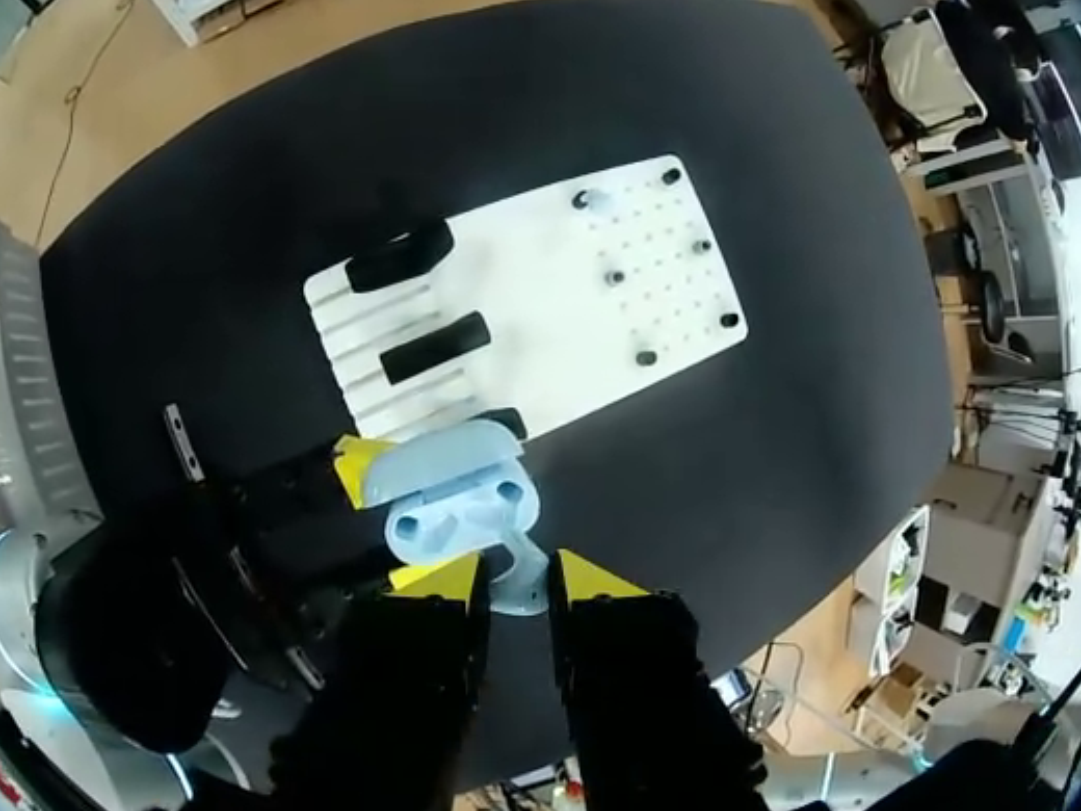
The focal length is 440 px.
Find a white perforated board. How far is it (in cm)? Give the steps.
Pixel: (533, 265)
Edge pixels: (484, 207), (572, 420)
Span in pixels = √((572 - 484)² + (420 - 207)²) = 230 px
True span ≈ 15.8 cm
Depth = focal length · true span / span in pixels = 440 · 15.8 / 230 = 30.2 cm
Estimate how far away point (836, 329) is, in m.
0.358
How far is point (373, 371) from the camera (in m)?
0.270
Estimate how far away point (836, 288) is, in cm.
35.5
